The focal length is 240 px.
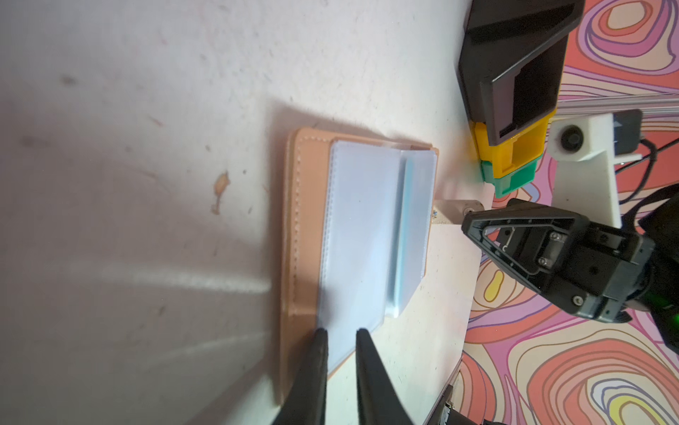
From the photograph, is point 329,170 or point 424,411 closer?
point 329,170

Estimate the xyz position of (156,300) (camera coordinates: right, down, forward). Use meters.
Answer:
(-0.043, 0.020, 0.055)

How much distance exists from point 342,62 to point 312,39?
1.6cm

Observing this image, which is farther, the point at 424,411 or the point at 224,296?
the point at 424,411

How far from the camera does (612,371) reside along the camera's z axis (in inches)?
21.48

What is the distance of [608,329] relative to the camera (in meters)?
0.562

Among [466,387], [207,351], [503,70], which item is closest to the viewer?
[207,351]

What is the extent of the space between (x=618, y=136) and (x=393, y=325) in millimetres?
225

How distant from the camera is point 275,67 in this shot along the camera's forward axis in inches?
2.61

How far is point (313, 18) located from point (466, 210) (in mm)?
193

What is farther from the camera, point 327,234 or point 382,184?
point 382,184

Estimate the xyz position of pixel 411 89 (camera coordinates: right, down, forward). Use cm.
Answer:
(4.0, -6.5, 13.6)

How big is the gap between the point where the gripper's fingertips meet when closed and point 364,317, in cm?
3.5

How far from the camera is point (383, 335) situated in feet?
0.565

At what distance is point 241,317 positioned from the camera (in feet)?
0.243

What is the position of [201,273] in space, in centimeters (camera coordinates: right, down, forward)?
(-3.7, 1.6, 6.2)

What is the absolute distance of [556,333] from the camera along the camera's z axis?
0.611 m

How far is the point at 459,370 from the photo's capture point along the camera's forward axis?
709mm

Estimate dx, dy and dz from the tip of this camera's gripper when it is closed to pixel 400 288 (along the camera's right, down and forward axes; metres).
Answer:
(0.038, -0.004, 0.055)

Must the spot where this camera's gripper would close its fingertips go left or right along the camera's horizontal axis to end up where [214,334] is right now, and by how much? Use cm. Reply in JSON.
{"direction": "left", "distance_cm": 3.6}

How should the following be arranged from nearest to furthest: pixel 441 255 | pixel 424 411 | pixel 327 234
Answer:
pixel 327 234, pixel 441 255, pixel 424 411

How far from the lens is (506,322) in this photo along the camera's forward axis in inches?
26.49

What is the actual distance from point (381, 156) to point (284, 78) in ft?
0.176

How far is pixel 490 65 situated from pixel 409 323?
21.8 centimetres

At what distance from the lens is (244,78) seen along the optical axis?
6.0 cm

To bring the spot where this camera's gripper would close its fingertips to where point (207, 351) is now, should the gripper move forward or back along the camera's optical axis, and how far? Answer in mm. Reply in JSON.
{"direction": "back", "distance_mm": 27}

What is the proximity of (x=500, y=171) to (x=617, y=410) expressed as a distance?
630 mm
